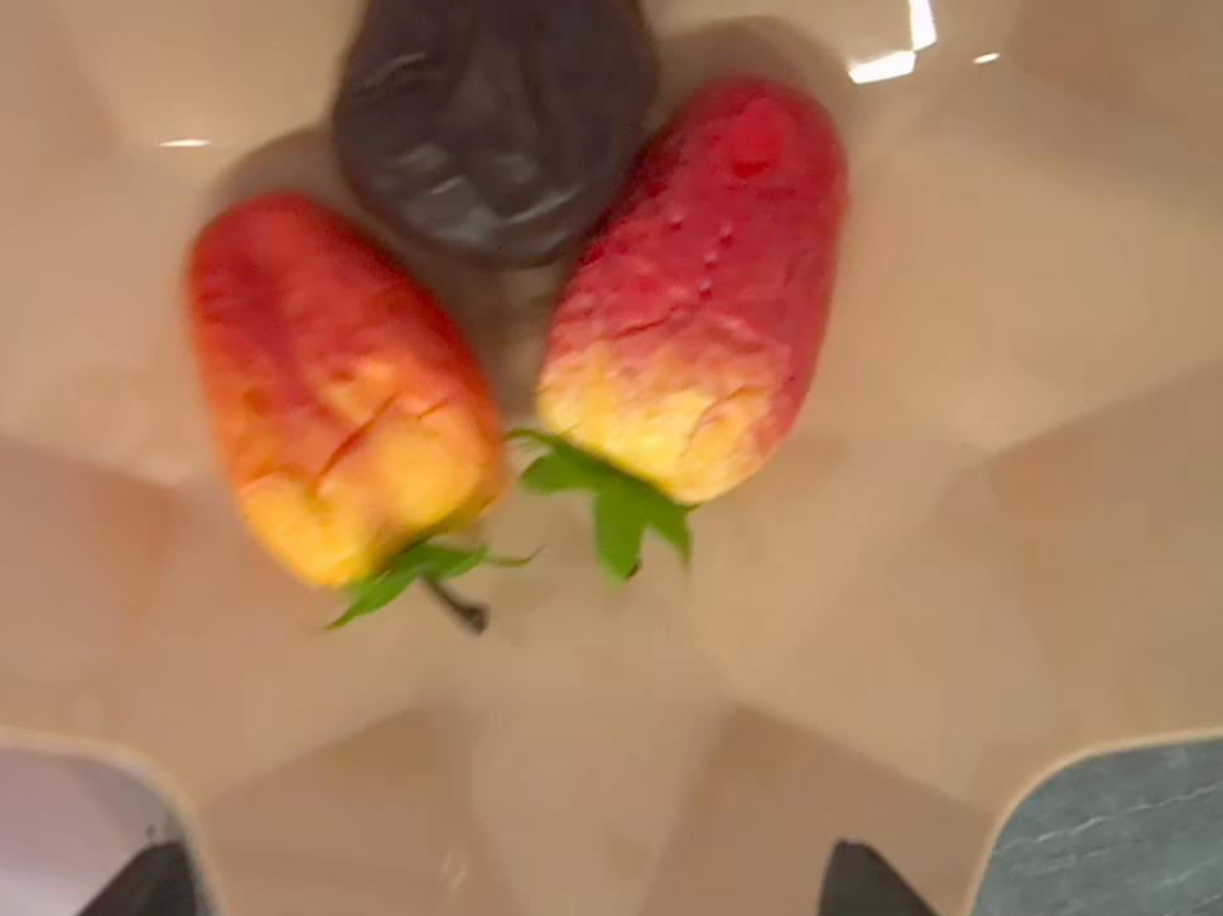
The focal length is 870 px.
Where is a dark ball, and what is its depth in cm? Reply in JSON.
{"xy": [490, 76], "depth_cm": 13.3}
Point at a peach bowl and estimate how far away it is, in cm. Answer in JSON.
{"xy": [1126, 330], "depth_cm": 14.7}
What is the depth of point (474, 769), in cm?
18.1
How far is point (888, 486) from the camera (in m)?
0.177
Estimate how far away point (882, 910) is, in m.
0.082
